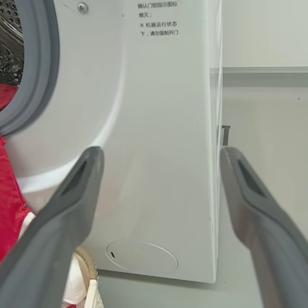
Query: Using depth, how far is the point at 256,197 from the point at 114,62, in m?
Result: Around 0.189 m
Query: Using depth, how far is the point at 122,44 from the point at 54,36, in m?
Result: Around 0.063 m
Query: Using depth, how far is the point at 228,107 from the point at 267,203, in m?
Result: Around 0.778 m
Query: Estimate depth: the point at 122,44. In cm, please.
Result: Around 21.7 cm
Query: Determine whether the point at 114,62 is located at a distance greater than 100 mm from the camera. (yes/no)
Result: Yes
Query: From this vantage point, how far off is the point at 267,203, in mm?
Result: Around 80 mm
